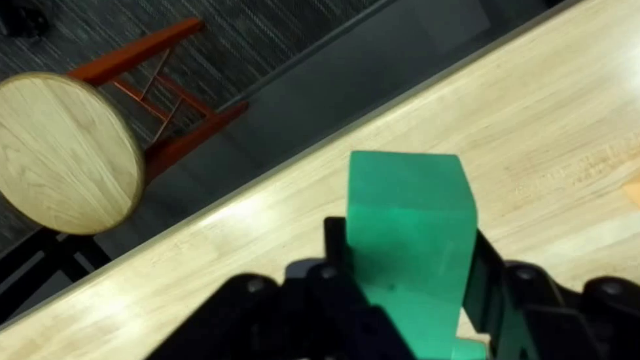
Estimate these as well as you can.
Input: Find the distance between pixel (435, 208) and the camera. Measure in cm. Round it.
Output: 14
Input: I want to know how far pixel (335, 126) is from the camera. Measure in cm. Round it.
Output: 149
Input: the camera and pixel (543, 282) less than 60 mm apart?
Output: no
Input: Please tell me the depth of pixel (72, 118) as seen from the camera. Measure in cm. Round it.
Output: 88
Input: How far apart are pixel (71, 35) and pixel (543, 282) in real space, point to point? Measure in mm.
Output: 1713
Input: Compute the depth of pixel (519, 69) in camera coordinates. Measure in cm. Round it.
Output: 44
